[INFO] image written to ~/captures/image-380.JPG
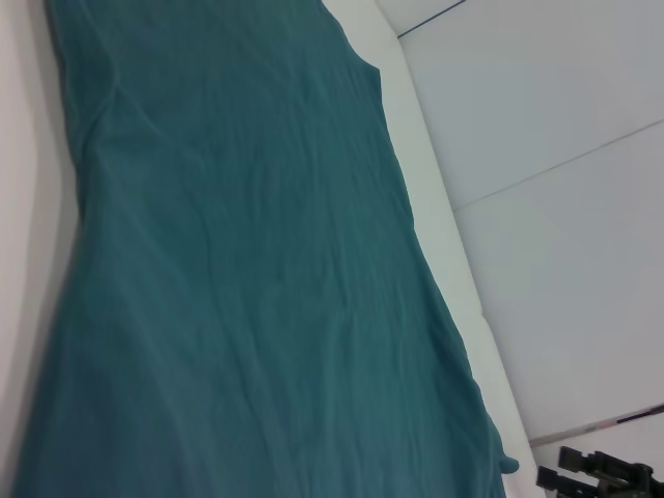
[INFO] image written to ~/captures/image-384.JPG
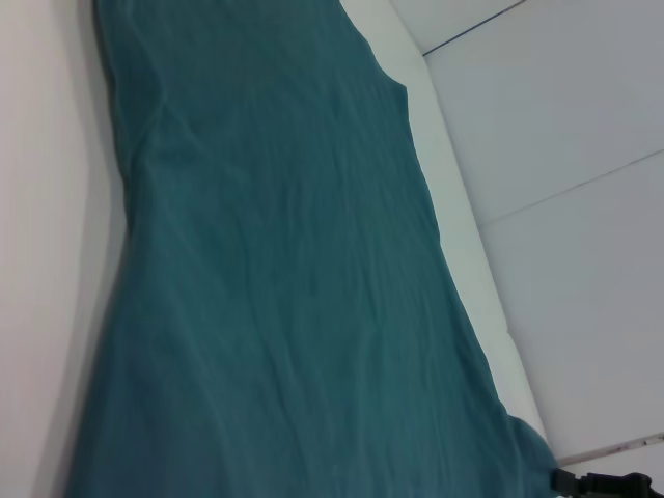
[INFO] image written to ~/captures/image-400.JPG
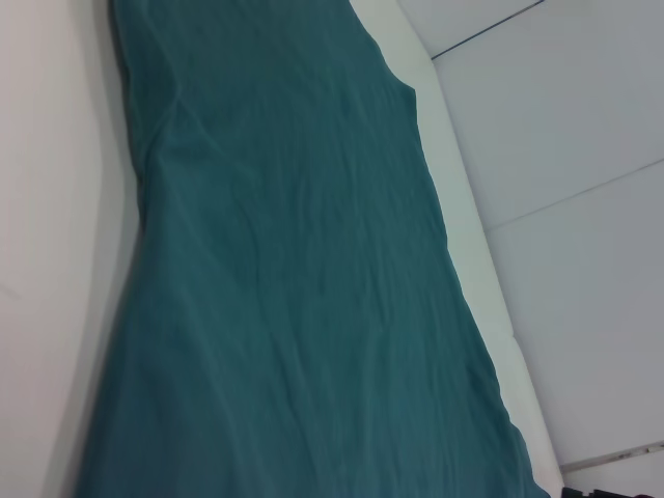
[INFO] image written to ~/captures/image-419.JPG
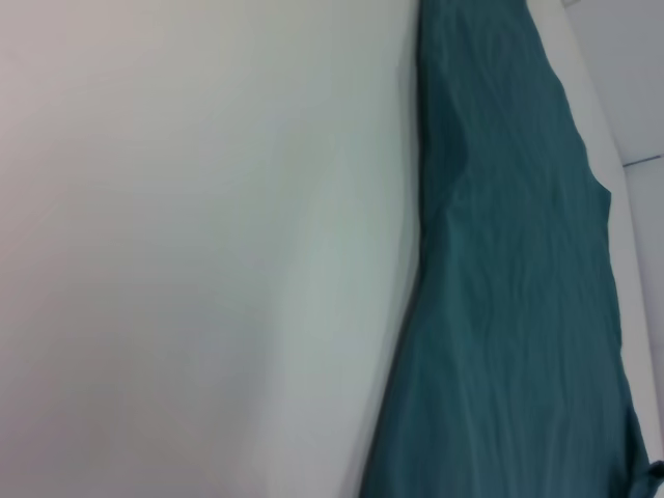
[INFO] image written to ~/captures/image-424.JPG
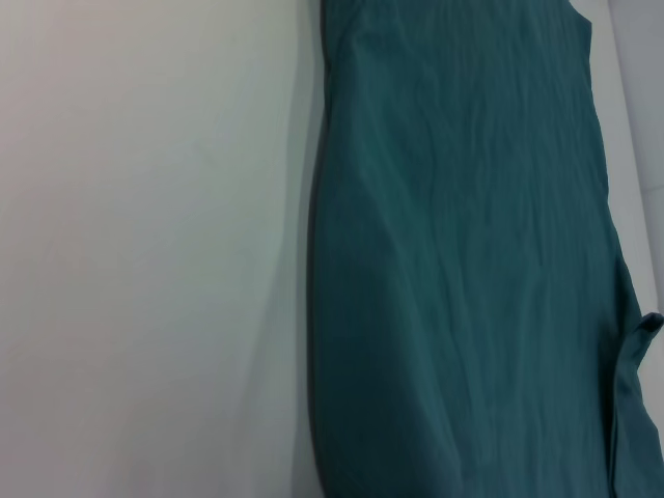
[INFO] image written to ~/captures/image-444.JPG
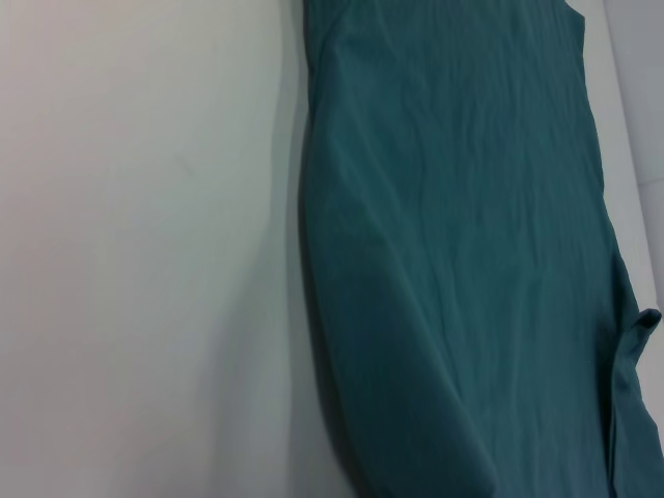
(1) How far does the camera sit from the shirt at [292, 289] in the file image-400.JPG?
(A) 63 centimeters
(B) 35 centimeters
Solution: B
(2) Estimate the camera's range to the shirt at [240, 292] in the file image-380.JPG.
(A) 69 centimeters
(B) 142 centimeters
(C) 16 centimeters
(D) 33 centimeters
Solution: D
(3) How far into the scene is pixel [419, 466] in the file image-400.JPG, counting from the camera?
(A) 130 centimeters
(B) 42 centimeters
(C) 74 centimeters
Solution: B
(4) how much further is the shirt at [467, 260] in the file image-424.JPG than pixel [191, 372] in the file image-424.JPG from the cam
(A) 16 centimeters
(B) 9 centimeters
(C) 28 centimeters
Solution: A
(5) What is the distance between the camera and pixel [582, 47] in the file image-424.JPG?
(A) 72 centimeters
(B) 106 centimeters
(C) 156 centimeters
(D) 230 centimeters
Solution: A
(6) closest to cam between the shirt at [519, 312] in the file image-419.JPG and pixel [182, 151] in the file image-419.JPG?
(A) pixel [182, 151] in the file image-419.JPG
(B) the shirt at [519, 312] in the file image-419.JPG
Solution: A
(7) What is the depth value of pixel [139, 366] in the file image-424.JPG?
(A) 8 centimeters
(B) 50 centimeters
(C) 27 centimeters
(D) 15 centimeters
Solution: D
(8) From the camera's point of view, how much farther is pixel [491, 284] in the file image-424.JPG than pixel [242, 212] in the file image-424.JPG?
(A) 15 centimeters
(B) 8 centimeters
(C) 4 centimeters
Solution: A
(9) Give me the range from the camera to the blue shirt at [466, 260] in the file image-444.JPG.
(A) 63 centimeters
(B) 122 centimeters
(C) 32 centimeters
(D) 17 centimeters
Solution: C
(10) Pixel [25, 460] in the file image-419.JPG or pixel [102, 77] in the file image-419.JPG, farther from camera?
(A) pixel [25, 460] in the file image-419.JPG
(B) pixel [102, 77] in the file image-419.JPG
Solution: B
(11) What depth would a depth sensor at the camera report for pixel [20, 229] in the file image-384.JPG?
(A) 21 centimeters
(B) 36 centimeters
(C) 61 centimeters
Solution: A
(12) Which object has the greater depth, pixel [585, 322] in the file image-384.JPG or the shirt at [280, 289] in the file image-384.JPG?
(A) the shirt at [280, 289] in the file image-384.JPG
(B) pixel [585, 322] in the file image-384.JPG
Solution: B
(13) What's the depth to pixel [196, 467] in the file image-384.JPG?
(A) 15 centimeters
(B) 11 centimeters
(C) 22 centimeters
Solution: C
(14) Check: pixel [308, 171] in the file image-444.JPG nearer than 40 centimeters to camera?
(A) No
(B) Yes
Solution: B
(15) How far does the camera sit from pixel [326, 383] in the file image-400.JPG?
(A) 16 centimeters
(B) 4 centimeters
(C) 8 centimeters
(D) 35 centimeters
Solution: D
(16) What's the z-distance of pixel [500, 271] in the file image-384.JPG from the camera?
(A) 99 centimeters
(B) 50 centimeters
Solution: A
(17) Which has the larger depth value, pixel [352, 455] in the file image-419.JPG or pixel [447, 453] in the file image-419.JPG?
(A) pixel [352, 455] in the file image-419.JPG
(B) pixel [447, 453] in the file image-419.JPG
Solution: B
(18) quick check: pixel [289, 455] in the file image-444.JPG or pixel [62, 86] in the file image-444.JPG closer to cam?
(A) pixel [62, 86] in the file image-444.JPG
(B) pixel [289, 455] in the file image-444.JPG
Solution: A
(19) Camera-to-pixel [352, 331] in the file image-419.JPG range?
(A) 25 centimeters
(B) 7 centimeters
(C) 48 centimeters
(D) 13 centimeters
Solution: A
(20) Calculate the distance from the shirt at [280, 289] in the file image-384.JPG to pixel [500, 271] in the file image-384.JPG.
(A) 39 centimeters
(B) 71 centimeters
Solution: B
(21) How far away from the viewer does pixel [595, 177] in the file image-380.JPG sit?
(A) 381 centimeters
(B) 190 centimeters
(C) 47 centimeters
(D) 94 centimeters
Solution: D
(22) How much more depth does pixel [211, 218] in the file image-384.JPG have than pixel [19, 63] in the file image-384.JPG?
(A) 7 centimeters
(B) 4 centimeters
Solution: A
